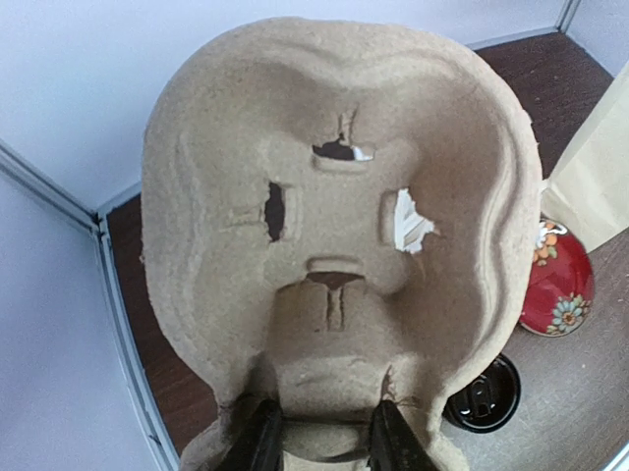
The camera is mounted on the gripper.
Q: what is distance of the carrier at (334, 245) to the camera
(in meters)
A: 0.111 m
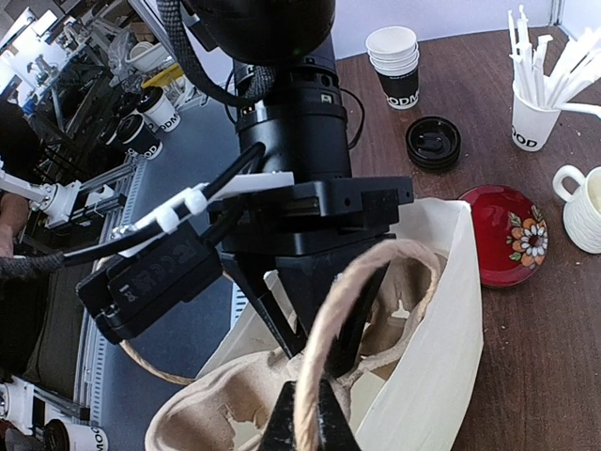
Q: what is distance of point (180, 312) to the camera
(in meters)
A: 0.531 m
